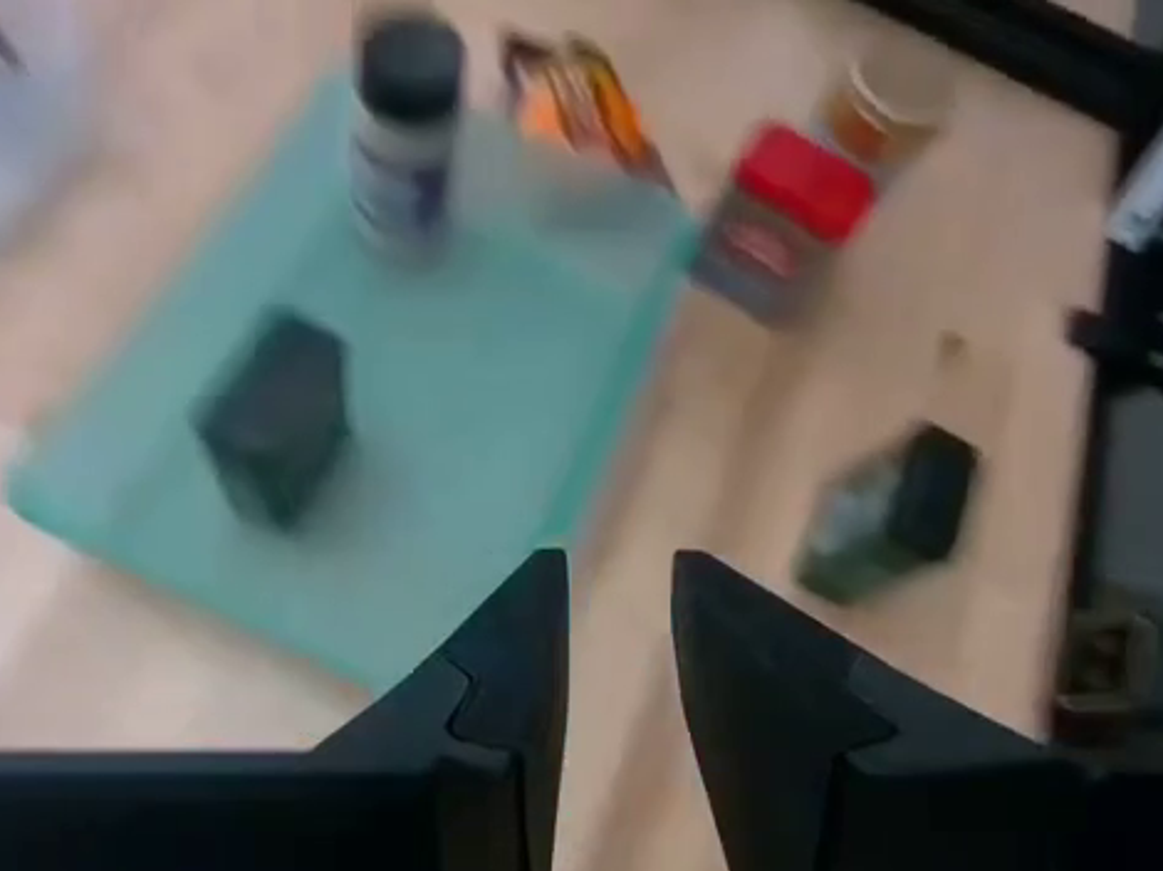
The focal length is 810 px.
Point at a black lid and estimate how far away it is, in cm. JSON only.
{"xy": [414, 50], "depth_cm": 31.4}
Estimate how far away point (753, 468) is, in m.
0.403
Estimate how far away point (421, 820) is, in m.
0.037
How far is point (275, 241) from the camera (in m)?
0.399
